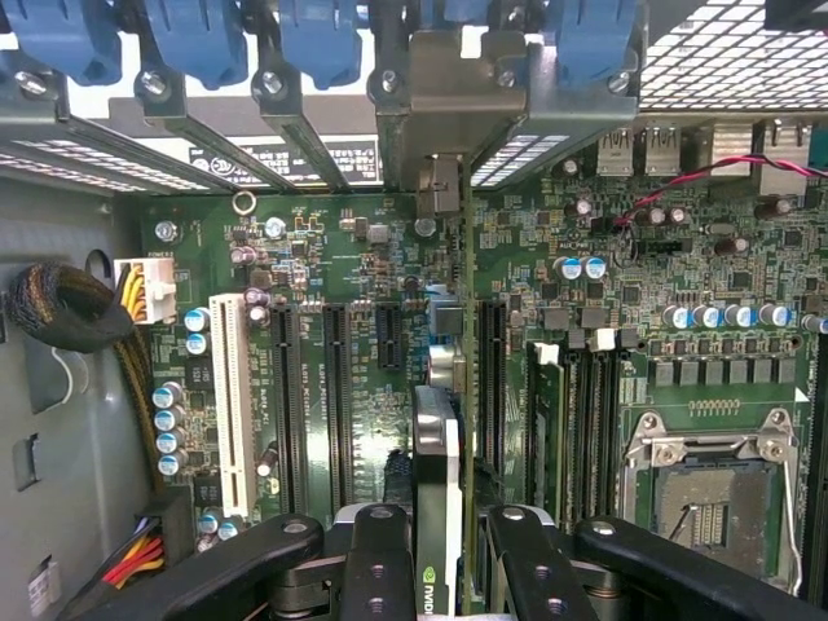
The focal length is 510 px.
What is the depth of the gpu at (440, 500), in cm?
12.8
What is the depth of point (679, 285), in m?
0.206
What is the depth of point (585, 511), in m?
0.215
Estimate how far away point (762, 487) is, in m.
0.217
